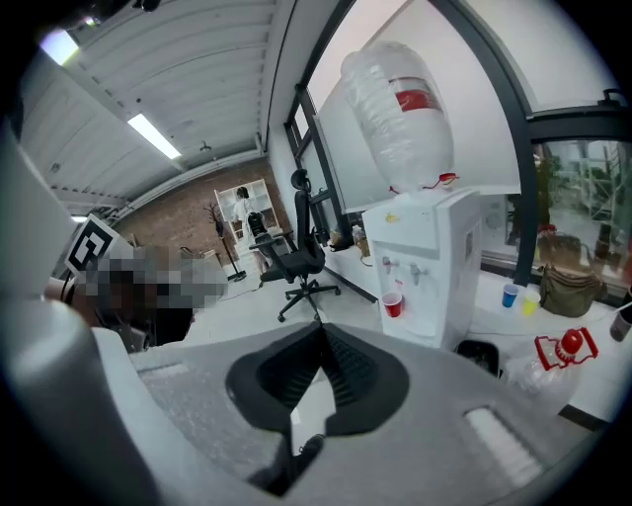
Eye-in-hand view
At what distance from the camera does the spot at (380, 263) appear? 52.9 centimetres
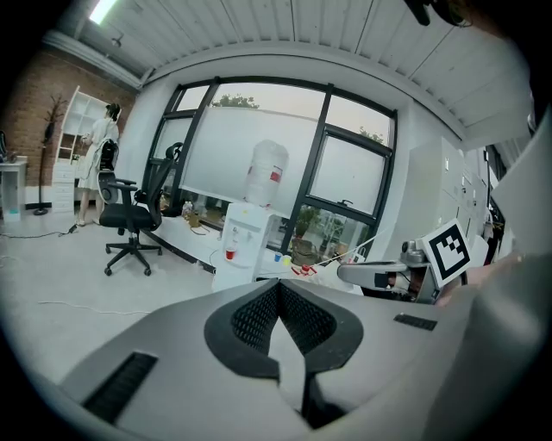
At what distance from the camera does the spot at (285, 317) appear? 9.5 centimetres
